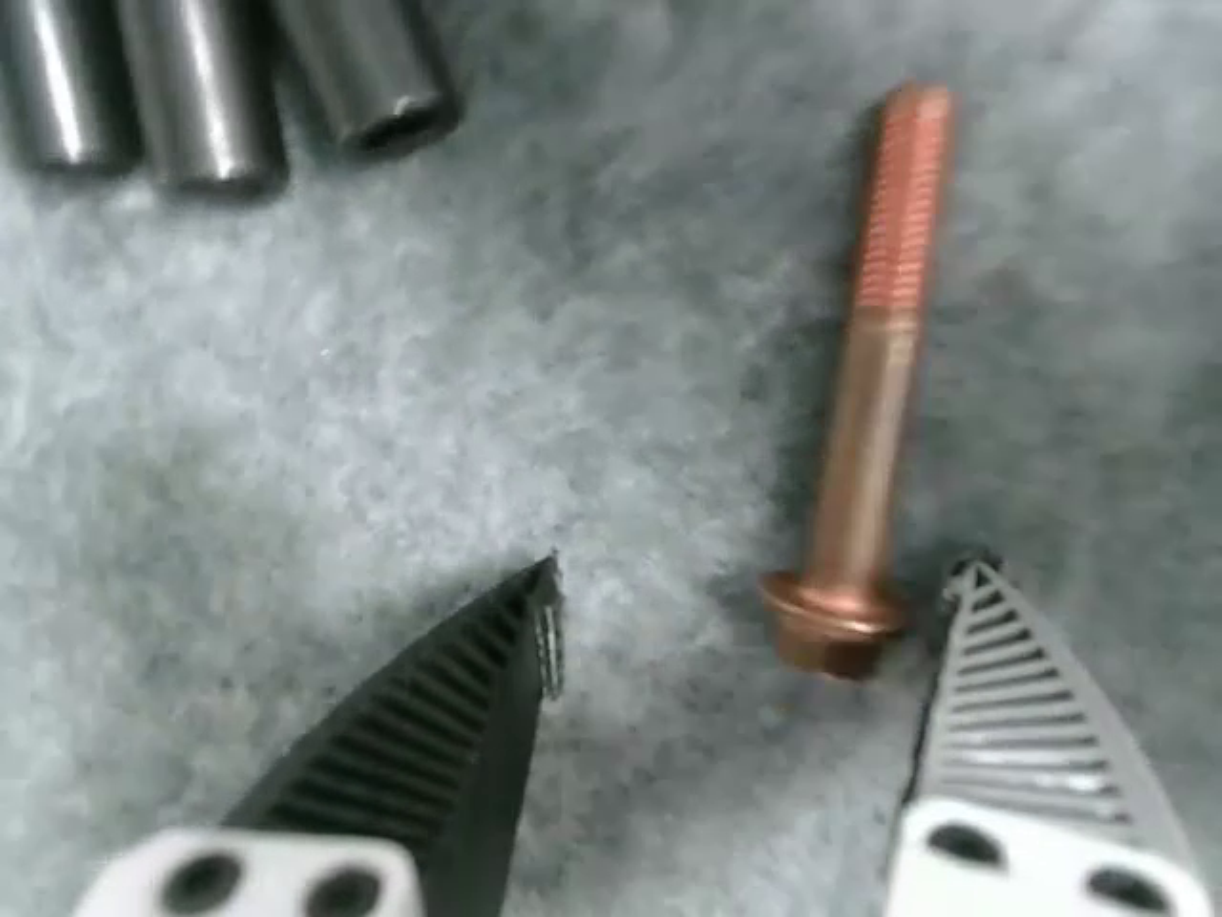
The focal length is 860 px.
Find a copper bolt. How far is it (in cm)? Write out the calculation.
Location: (869, 383)
Endpoints: (825, 671), (883, 107)
Span in pixels = sqrt((883 - 825)^2 + (671 - 107)^2) = 567 px
Actual span ≈ 7.5 cm
Depth = focal length * actual span / span in pixels = 860 * 7.5 / 567 = 11.4 cm
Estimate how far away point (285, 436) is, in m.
0.144
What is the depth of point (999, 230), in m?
0.114
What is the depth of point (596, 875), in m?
0.143
